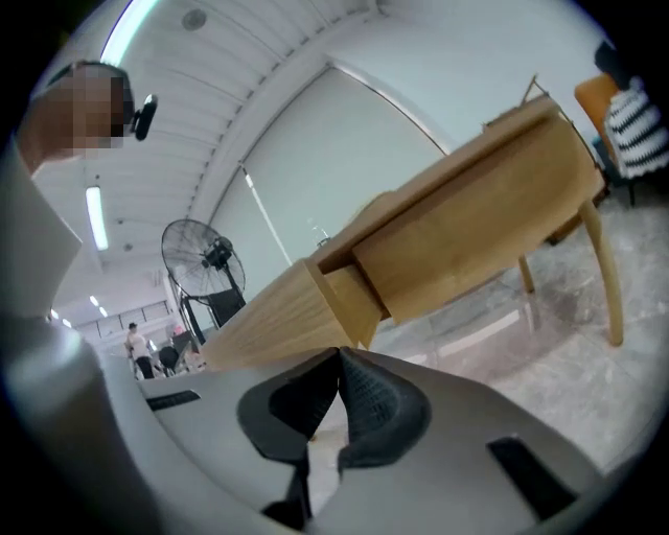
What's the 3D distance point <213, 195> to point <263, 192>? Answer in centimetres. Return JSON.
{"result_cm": 129.2}

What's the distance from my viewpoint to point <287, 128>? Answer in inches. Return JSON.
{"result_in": 60.2}

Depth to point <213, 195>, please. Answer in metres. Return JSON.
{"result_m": 2.178}

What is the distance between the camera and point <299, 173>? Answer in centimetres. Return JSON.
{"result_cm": 155.3}

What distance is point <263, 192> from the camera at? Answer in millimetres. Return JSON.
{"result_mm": 1803}

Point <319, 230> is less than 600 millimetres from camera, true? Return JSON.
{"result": false}

